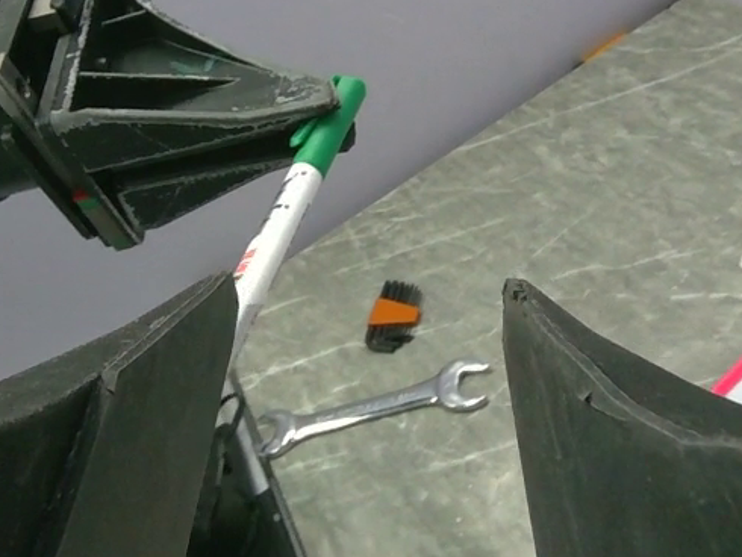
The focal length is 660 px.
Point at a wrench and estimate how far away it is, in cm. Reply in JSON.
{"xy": [296, 427], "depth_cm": 59.4}
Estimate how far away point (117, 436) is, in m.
0.09
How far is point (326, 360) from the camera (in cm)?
63.7
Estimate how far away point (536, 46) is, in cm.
79.8
